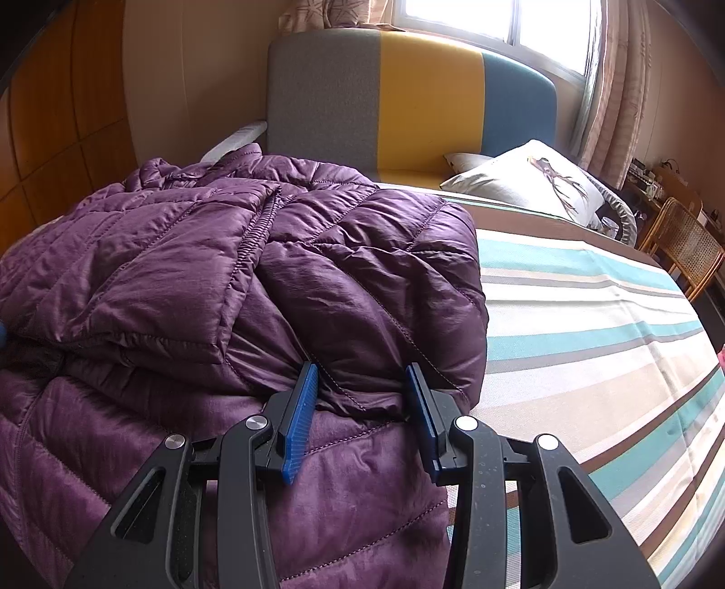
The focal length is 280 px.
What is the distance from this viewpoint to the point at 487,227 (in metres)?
0.246

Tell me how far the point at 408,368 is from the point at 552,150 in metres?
0.899

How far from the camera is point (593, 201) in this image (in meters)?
0.562

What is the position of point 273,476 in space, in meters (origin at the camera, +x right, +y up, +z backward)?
(-0.025, -0.048, -0.063)

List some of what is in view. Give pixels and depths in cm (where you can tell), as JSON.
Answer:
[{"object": "wicker chair", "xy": [684, 245]}, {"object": "white pillow", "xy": [530, 181], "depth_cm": 51.3}, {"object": "striped bedsheet", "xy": [589, 326], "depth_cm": 16.8}, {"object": "purple quilted puffer jacket", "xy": [236, 254], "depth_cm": 11.3}]

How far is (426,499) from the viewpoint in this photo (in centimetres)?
8.3

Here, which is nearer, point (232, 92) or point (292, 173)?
point (292, 173)

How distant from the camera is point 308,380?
0.334ft

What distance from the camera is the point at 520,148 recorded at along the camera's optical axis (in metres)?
0.622

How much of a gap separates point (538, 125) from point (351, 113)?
72.5cm

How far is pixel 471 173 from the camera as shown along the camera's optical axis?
0.542m

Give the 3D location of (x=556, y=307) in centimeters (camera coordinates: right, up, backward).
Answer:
(15.1, -0.4, -18.0)

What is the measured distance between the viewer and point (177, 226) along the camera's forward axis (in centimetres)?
11.7

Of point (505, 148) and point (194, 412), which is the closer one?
point (194, 412)

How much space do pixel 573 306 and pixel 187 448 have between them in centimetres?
25.8

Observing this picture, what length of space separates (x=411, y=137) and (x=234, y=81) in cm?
84.1

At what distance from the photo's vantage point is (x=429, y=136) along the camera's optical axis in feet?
2.613

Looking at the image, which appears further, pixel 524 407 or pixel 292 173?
pixel 292 173
